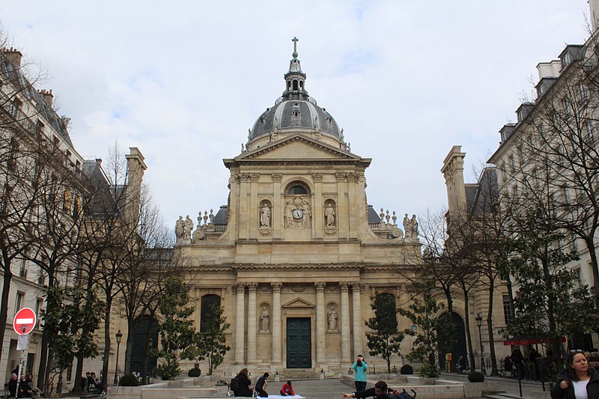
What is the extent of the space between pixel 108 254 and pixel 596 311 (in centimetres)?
2593

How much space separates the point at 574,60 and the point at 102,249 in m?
20.4

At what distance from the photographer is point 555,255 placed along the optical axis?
20.0 meters

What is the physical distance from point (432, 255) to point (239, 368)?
18.1 metres

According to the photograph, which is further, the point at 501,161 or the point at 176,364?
the point at 501,161

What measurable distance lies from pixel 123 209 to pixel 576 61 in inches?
953

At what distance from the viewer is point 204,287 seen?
49.3 meters

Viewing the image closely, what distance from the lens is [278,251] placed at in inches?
1941

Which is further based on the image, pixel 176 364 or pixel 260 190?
pixel 260 190

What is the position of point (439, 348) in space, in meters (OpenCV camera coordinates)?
(7.35, 7.85, 30.83)

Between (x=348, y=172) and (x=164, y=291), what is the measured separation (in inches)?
899

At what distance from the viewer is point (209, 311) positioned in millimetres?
49219

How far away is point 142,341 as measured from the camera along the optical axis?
50.1 metres

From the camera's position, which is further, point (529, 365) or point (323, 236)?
point (323, 236)

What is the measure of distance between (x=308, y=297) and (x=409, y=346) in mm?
9197

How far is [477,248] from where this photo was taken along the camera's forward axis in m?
31.7

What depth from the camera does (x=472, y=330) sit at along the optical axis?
49.7m

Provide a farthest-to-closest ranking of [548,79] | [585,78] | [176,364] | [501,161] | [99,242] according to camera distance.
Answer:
[501,161], [548,79], [176,364], [99,242], [585,78]

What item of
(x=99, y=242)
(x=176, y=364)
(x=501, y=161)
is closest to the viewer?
(x=99, y=242)

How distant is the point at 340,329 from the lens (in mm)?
48188

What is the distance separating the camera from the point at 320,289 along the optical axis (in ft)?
158

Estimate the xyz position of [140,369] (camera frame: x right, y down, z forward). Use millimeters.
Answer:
(-13549, 14473, 49844)

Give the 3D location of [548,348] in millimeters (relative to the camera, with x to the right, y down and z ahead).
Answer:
(9583, 5735, 22531)
